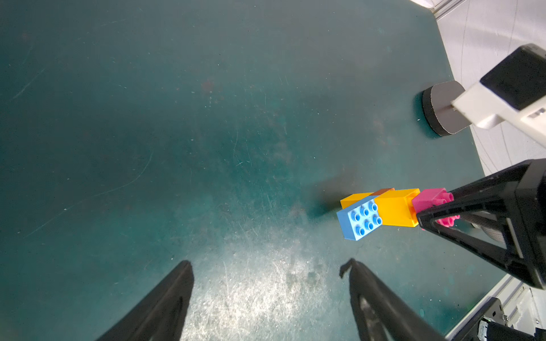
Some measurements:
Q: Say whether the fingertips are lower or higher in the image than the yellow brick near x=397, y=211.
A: The fingertips are lower in the image.
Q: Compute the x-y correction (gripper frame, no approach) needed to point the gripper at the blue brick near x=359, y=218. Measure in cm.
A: The sideways and vertical offset from the gripper's axis to the blue brick near x=359, y=218 is 10.0 cm to the right and 5.9 cm down.
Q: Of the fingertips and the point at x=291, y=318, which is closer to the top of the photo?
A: The fingertips are nearer the top of the photo than the point at x=291, y=318.
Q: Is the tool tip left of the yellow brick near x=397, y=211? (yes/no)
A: Yes
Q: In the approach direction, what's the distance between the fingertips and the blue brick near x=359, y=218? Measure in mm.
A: 105 mm along the approach axis.
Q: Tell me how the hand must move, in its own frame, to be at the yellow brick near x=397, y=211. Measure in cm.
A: The fingertips will meet the yellow brick near x=397, y=211 after a gripper-frame move of 14.0 cm to the right, 4.9 cm down and 10.6 cm forward.
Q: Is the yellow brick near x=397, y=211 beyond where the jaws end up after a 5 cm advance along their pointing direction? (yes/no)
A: Yes
